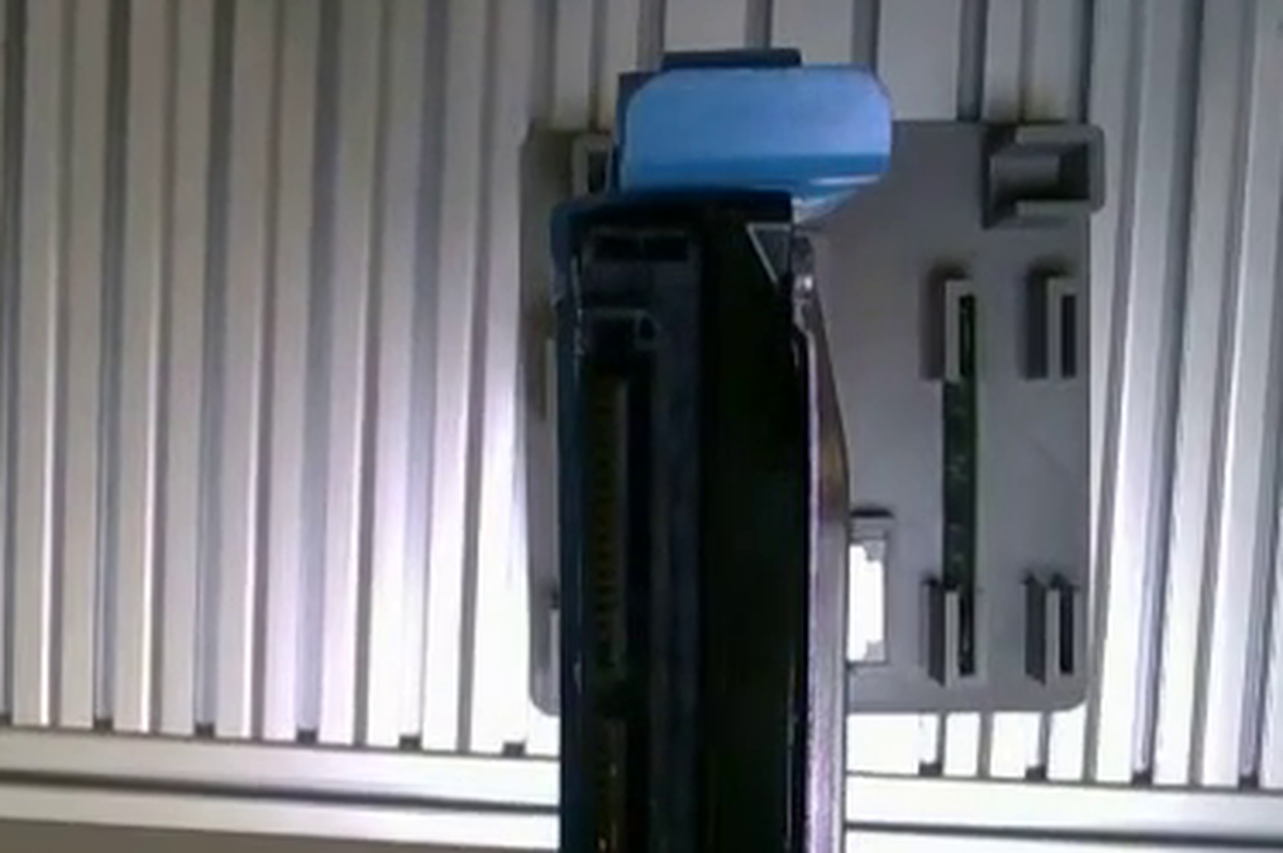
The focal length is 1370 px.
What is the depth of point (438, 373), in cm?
52.7
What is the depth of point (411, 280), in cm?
52.5
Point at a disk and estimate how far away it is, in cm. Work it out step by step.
Pixel: (741, 139)
Endpoints: (563, 657), (842, 668)
Apparent size = √((842 − 563)² + (668 − 657)²) = 279 px
Physical size ≈ 2.4 cm
Depth = focal length × physical size ÷ apparent size = 1370 × 2.4 ÷ 279 = 11.8 cm
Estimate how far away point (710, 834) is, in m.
0.115
